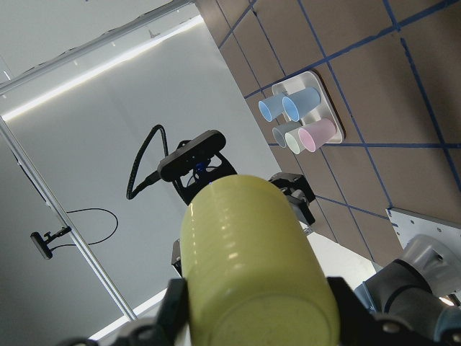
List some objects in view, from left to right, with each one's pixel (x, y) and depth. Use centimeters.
blue cup: [271, 107]; 108.5 cm
gray cup: [279, 132]; 114.1 cm
blue cup: [296, 105]; 89.7 cm
pink cup: [312, 136]; 91.0 cm
white tray: [325, 109]; 93.1 cm

